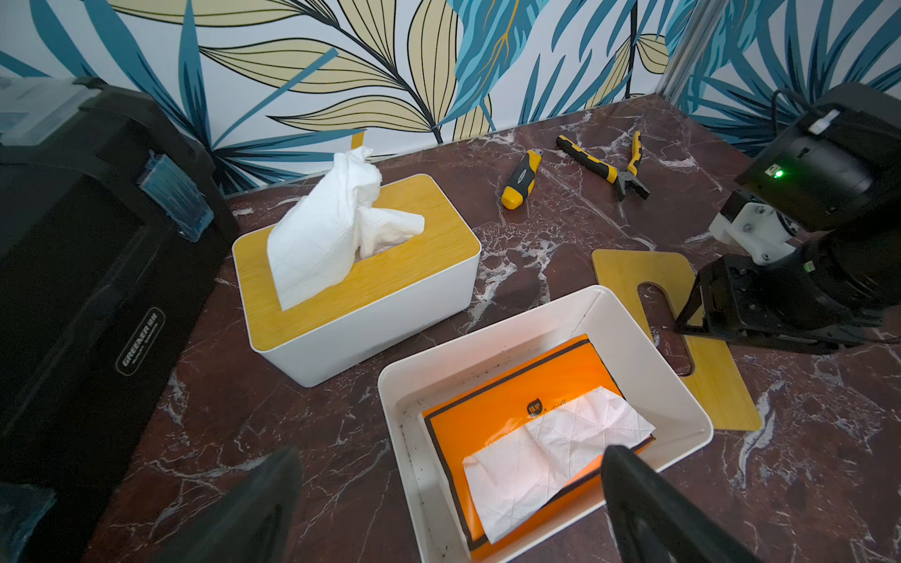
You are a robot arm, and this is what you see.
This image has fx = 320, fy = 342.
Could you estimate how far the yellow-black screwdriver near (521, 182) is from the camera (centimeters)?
46.8 centimeters.
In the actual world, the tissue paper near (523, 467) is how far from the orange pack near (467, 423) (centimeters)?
4.6 centimeters.
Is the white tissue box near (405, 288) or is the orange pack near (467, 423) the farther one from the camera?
The white tissue box.
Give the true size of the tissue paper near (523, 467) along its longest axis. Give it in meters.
0.130 meters.
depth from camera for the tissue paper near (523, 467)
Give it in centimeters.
21.4 centimeters.
